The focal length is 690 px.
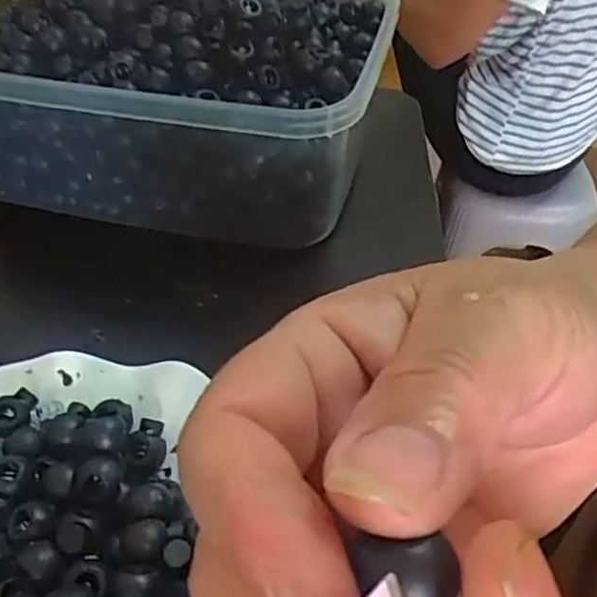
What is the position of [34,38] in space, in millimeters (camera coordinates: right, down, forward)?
(-127, -126, 333)

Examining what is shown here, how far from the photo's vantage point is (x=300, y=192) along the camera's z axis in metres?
0.341

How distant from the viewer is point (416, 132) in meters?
0.502

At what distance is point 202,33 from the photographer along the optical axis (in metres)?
0.334

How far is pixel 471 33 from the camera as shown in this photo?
945 millimetres

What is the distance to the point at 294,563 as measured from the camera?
0.304 feet

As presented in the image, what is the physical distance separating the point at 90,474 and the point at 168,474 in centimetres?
3.4

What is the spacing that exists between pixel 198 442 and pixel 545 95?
39.00 inches

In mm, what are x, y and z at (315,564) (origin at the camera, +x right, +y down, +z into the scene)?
(2, 35, 92)

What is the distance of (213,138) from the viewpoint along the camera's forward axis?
1.021ft

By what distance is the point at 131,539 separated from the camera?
0.217 metres

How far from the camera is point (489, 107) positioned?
3.417 feet

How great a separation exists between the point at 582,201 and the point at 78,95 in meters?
1.022

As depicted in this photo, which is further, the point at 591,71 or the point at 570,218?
the point at 570,218

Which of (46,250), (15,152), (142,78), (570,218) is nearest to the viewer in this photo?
(142,78)

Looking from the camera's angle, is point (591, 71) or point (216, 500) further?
point (591, 71)

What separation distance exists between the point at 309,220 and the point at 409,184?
20.2cm

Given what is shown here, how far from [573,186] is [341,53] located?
0.903 metres

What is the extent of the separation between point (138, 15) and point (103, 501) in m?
0.225

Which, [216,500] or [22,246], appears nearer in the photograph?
[216,500]

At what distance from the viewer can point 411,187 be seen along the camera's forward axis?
21.20 inches

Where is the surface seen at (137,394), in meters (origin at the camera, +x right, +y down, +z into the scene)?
(-0.063, 0.038, 0.271)

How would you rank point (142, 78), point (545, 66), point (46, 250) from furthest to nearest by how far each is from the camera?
1. point (545, 66)
2. point (46, 250)
3. point (142, 78)
